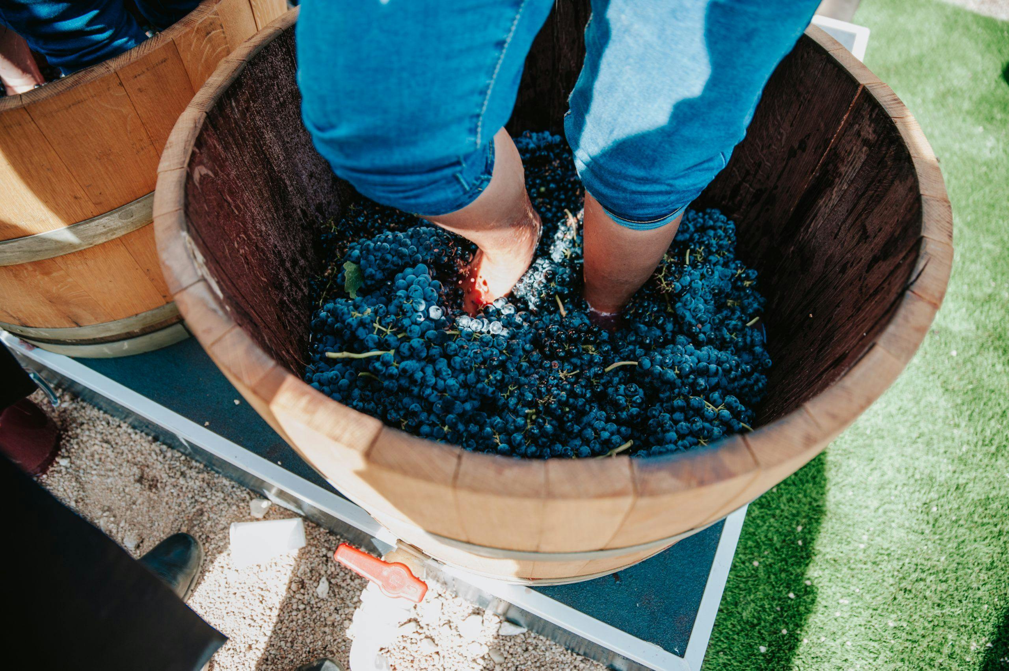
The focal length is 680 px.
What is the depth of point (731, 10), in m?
0.602
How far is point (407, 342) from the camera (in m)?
0.820
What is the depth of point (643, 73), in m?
0.658
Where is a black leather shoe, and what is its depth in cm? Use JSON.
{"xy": [175, 562], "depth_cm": 101.3}
